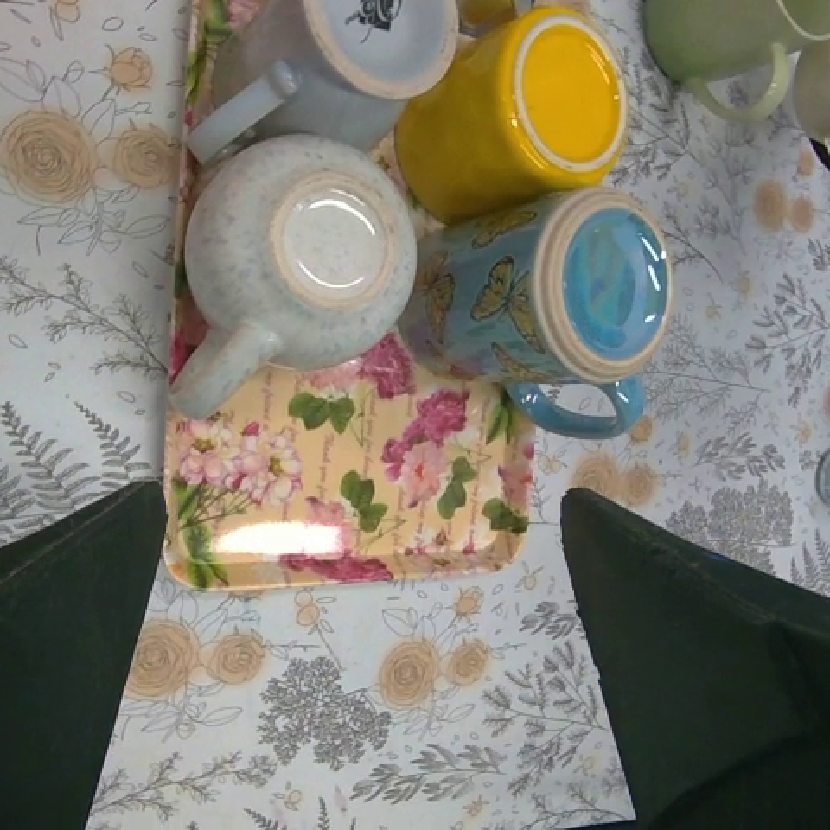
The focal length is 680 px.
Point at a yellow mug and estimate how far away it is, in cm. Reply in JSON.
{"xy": [524, 120], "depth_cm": 29.5}
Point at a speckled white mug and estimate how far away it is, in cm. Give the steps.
Position in the image: (301, 234)
Opposite edges: (289, 367), (312, 135)
Span in pixels = sqrt((312 - 289)^2 + (367 - 135)^2) = 233 px
Actual span ≈ 9.1 cm
Distance from the camera = focal length * actual span / span in pixels = 680 * 9.1 / 233 = 26.6 cm
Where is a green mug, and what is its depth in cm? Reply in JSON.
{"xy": [704, 42], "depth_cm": 41.1}
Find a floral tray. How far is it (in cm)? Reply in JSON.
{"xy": [370, 467], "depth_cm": 37.1}
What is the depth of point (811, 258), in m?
0.537
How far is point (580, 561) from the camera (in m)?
0.138
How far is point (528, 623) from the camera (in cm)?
43.5
